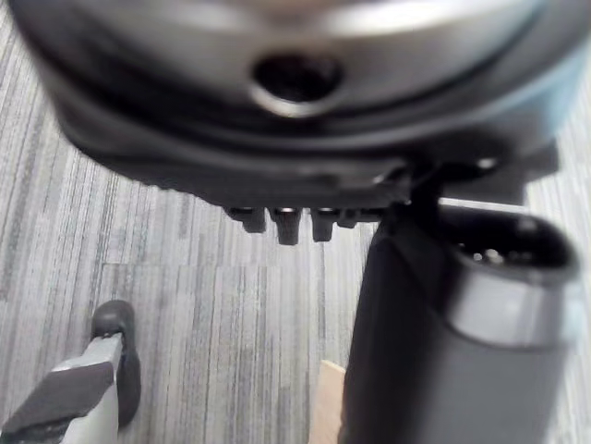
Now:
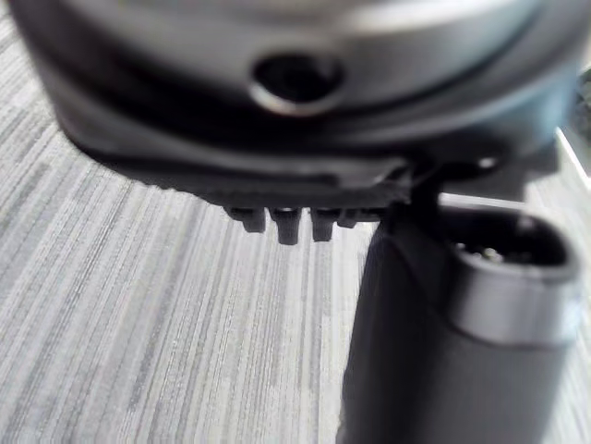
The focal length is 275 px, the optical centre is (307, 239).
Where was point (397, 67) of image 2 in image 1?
moved
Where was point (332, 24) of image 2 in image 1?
moved
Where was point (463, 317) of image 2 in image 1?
moved
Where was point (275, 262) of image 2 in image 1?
hidden
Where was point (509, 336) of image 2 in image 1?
moved
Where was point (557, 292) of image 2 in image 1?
moved
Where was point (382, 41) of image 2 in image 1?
moved
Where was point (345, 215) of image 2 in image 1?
on the gripper
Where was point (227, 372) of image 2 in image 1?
hidden
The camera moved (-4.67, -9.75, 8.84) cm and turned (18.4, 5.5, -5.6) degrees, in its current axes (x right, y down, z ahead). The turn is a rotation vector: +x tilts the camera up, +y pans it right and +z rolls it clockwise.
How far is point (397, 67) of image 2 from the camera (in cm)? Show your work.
In image 1: it moved, so can't triangulate
Estimated depth ≈ 4.2 cm
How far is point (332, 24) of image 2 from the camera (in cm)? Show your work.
In image 1: it moved, so can't triangulate
Estimated depth ≈ 4.0 cm
